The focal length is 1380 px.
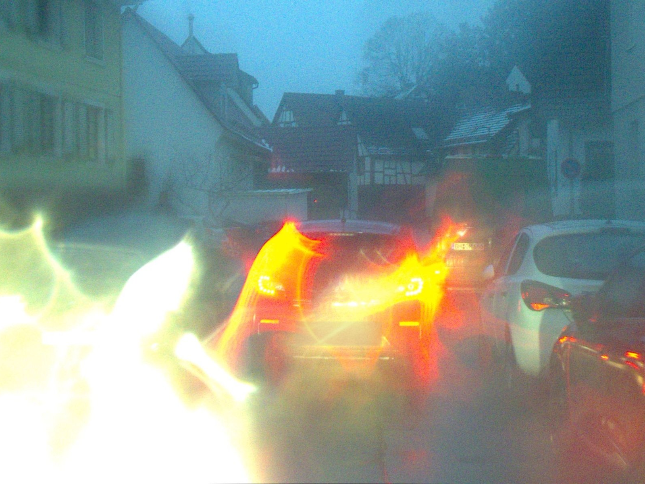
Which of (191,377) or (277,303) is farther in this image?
(191,377)

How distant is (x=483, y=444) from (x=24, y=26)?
81.8 ft

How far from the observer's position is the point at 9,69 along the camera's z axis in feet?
102

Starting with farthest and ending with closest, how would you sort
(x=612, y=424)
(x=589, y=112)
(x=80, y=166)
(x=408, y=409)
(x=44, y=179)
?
(x=589, y=112) > (x=80, y=166) > (x=44, y=179) > (x=408, y=409) > (x=612, y=424)

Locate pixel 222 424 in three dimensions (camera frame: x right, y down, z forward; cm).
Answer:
(-81, 147, 1120)

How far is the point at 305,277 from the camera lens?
38.3 ft

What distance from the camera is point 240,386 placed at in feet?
38.2

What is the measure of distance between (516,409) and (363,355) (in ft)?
4.68

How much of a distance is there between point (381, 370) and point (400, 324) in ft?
1.37

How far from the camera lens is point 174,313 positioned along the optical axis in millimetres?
13407

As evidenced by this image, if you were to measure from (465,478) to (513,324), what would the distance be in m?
3.70

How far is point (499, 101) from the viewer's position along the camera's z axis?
38.6 metres

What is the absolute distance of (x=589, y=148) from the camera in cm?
3825

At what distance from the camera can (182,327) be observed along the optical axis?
13197mm

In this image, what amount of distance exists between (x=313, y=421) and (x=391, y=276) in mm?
1375

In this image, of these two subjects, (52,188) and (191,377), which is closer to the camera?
(191,377)

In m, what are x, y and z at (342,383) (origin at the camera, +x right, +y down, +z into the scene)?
(0.17, 1.18, 11.57)

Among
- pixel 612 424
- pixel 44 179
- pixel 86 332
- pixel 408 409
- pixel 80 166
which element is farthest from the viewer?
pixel 80 166

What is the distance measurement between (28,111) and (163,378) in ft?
65.6

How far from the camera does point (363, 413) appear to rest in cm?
1151

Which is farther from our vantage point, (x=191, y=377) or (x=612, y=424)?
(x=191, y=377)

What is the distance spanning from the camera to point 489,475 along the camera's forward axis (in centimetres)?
817

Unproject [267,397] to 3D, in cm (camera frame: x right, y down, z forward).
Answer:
(-47, 130, 1171)
